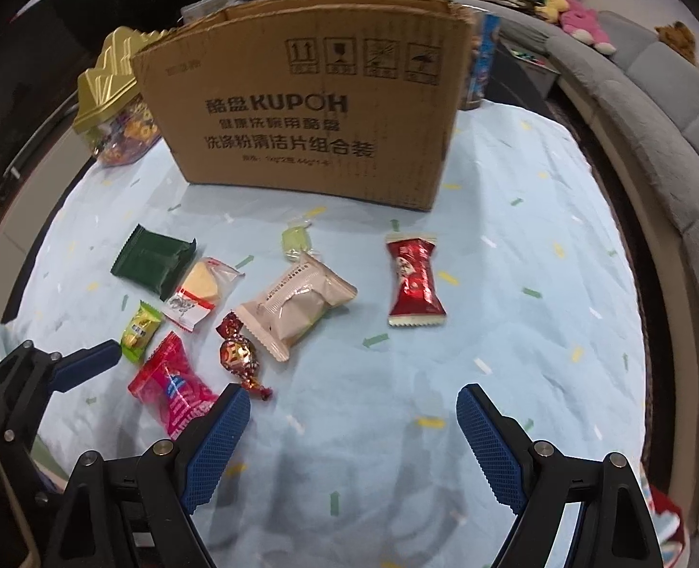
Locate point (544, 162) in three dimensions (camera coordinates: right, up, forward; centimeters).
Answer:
(21.3, 13.7, 25.5)

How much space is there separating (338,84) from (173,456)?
185 mm

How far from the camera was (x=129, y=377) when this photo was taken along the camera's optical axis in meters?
0.168

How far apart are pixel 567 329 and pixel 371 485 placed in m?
0.170

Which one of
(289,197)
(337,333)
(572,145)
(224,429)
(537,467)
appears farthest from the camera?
(572,145)

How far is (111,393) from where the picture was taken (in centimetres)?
16.2

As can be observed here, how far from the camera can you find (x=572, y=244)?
0.204m

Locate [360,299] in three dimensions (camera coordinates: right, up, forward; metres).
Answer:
(0.007, -0.010, 0.190)

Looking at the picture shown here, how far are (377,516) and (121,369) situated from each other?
0.680 feet

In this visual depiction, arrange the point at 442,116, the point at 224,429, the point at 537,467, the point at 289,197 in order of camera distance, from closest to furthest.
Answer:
the point at 537,467 → the point at 224,429 → the point at 442,116 → the point at 289,197

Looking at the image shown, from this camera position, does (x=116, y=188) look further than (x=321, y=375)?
Yes

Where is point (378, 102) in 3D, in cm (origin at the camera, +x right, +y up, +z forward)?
(1.6, 10.4, 14.6)

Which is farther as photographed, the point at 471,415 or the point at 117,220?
the point at 117,220

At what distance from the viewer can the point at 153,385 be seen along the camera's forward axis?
14.6 centimetres

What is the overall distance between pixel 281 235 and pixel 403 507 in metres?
0.201

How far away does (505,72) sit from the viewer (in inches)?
16.00

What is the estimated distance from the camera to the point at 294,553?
0.115m

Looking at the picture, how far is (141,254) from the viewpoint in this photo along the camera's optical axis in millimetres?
209

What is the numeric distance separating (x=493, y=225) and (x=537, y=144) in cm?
16.9

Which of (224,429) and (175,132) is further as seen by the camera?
(175,132)

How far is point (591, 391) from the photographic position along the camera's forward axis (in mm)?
146

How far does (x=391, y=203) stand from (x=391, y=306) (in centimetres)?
8.4

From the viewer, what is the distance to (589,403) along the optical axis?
0.143 metres
